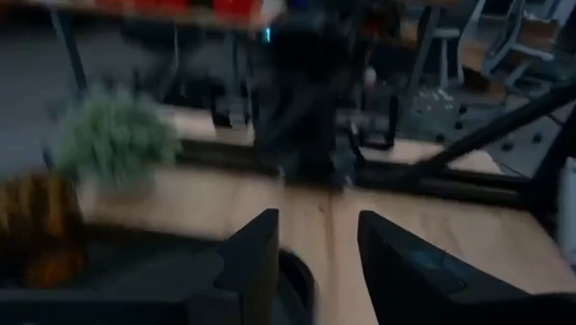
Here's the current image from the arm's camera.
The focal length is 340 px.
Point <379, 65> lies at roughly 2.23 meters from the camera.
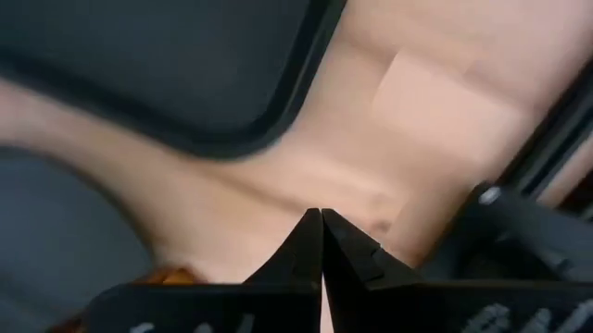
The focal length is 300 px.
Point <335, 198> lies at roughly 0.25 meters from the camera.
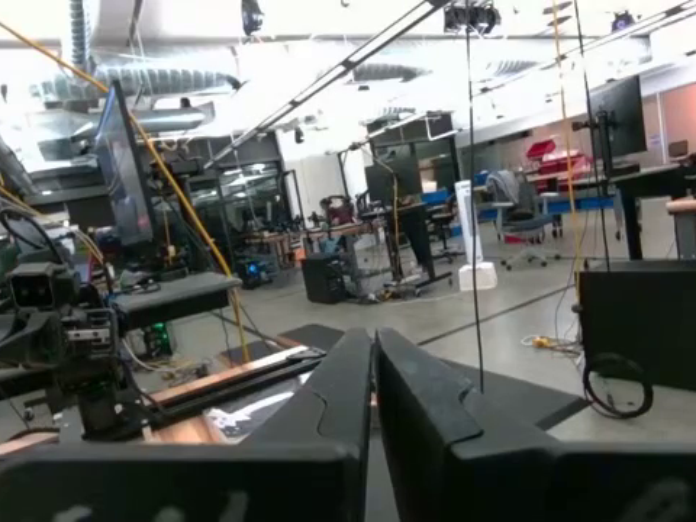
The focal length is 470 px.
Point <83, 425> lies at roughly 0.68 meters from the camera.
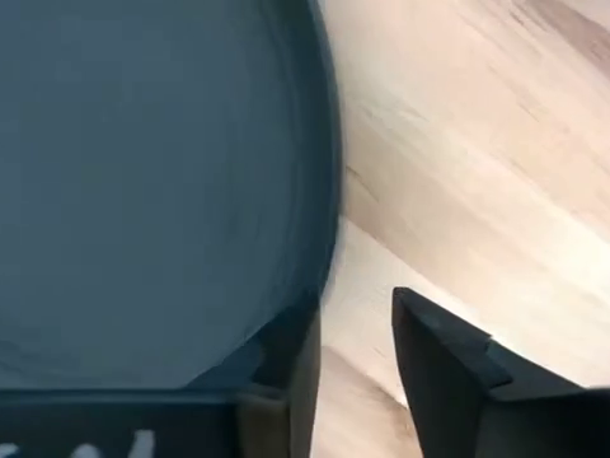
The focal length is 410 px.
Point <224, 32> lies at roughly 0.14 meters from the camera.
